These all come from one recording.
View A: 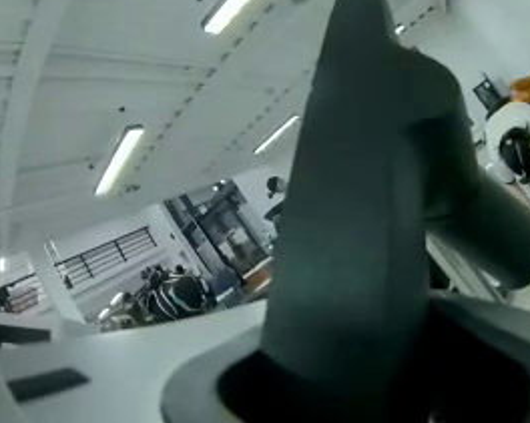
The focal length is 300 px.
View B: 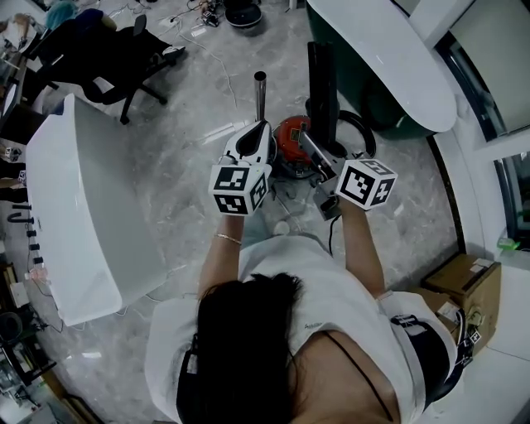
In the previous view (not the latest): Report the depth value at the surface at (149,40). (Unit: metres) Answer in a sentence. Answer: The camera is 2.33 meters from the surface at (149,40).
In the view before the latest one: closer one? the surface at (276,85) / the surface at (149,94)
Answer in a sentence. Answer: It looks like the surface at (149,94) is nearer.
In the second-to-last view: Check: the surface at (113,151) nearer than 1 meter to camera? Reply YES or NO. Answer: NO.
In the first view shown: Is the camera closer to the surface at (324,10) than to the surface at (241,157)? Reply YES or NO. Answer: YES.
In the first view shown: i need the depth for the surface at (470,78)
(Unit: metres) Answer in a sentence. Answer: I'd say 3.88 meters.
